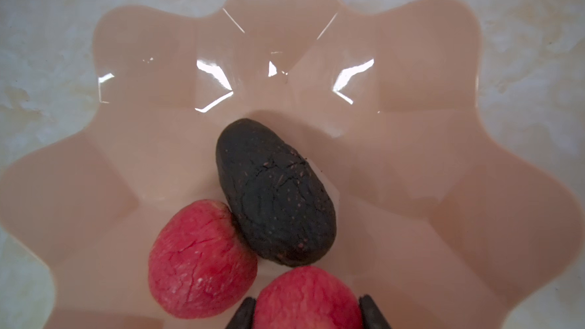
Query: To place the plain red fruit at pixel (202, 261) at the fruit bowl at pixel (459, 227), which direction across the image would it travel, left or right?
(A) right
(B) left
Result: (A) right
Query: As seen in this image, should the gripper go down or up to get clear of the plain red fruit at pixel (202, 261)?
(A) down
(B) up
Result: (A) down
